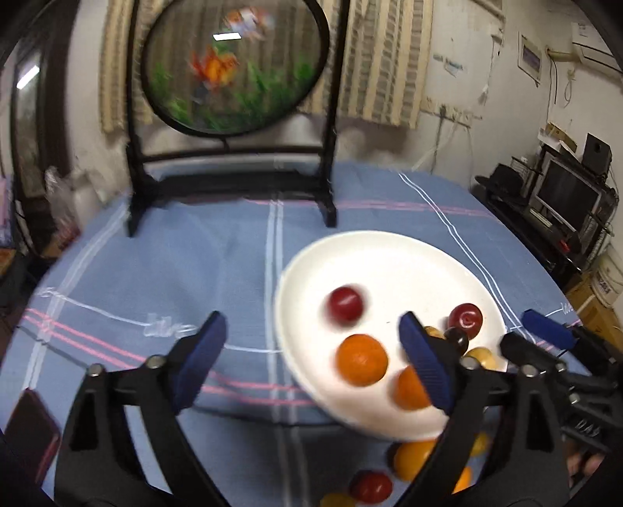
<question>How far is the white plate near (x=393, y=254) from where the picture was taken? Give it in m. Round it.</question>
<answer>0.30 meters.</answer>
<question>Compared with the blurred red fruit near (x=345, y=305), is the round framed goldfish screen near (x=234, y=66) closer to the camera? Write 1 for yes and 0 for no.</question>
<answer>0</answer>
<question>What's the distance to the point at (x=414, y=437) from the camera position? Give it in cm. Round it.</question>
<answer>12 centimeters.</answer>
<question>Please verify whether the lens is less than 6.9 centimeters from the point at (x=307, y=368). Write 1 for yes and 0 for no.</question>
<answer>0</answer>
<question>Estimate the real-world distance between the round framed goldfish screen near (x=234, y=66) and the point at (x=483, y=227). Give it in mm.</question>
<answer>538 millimeters.</answer>
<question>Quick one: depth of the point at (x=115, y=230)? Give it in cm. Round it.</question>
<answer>31 centimeters.</answer>
